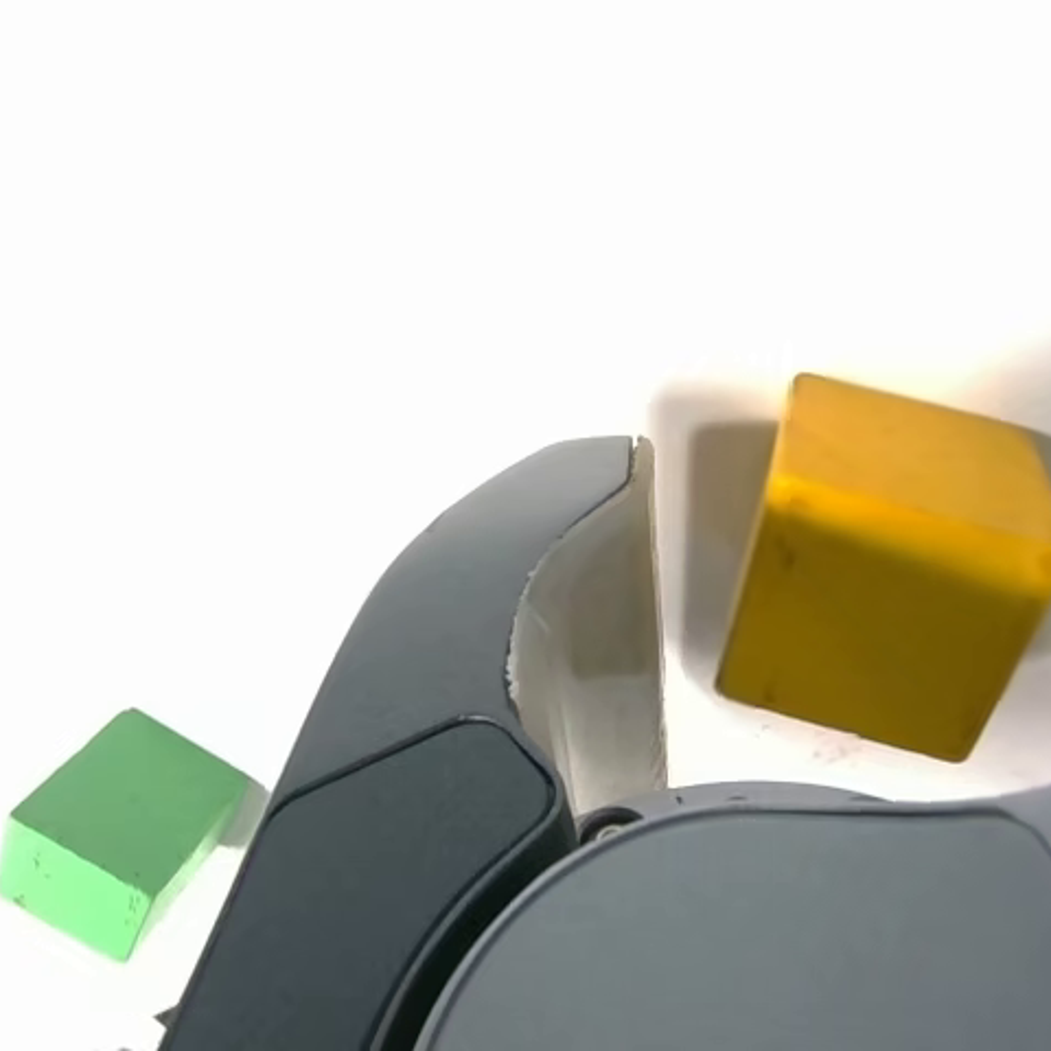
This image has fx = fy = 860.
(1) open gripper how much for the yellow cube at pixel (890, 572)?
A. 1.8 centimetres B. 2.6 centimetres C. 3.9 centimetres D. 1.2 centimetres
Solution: C.
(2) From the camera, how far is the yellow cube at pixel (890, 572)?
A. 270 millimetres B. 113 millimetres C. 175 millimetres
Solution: B.
